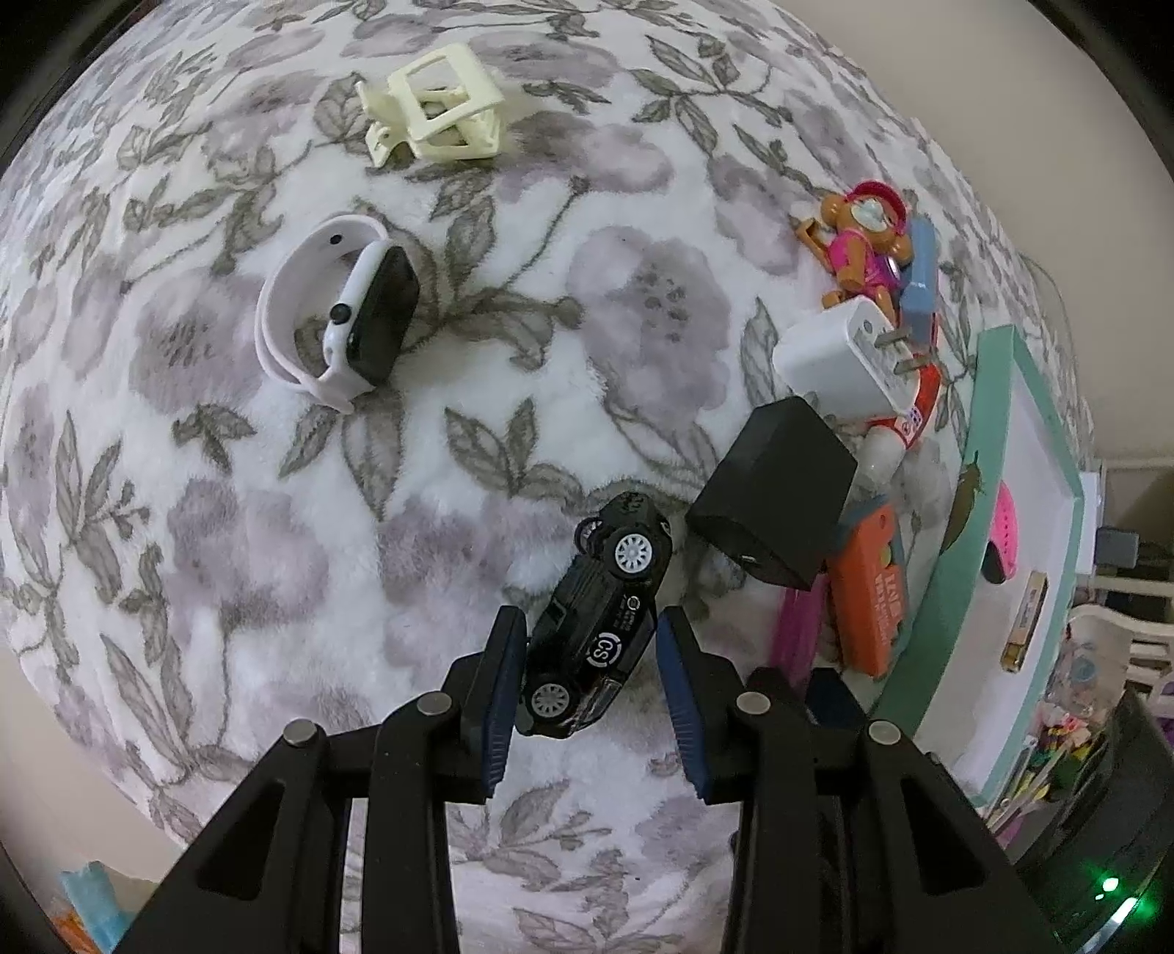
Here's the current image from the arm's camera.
For a robot that picked up the black toy car, which way would it carry it to reach the white smartwatch, left or right in the frame? -> left
I'm curious, is the black toy car wider than 40 millimetres? Write 1 for yes and 0 for no. -> 0
